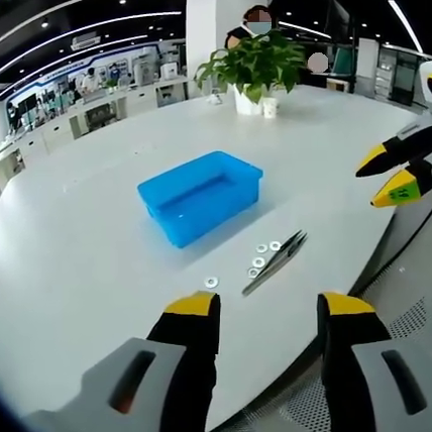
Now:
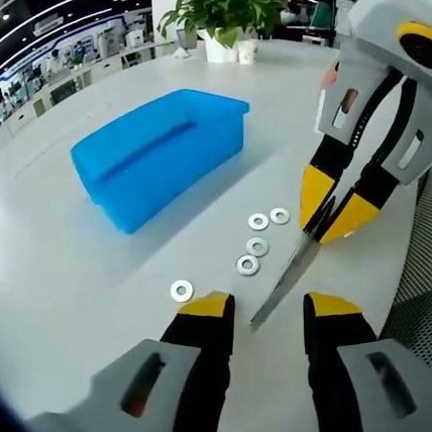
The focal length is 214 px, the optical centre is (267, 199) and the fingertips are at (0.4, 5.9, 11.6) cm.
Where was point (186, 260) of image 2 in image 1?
[216, 267]
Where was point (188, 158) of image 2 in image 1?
[222, 206]
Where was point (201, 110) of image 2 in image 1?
[230, 170]
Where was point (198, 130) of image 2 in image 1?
[228, 185]
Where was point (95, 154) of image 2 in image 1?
[157, 191]
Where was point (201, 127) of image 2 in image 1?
[230, 183]
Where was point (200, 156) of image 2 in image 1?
[229, 205]
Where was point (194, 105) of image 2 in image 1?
[226, 165]
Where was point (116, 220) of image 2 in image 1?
[172, 237]
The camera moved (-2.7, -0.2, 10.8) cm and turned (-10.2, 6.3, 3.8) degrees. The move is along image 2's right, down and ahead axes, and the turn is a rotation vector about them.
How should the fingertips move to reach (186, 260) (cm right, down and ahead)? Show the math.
Same point in image 1: (216, 267)
Lens distortion: small
With the camera's turn undone = (216, 267) rotated by (10.2, -6.3, -3.8) degrees = (196, 232)
Parallax in y = 232 - 260 = -28 px
Pixels from centre = 232 - 199 = 33 px
Depth = (focal length · move down - pixels from centre · move ahead) / parallax = (214 · (-0.2) - 33 · 10.8) / (-28) = (-42.8 - 356.4) / (-28) = -399.2 / (-28) = 14.3 cm
Right of the camera ≈ -5.9 cm
Down from the camera ≈ 4.4 cm
Offset = (right, down, depth) - fingertips = (-5.9, 4.4, 14.3) - (0.4, 5.9, 11.6) = (-6.3, -1.5, 2.7) cm
Between the fingers? no
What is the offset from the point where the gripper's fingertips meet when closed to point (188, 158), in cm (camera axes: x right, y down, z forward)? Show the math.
Same point in image 1: (222, 206)
Lens distortion: too large to triangulate
Estimated depth ≈ 17.1 cm
Right of the camera ≈ -6.8 cm
Down from the camera ≈ -3.5 cm
Offset = (right, down, depth) - fingertips = (-6.8, -3.5, 17.1) - (0.4, 5.9, 11.6) = (-7.2, -9.4, 5.5) cm
Between the fingers? no
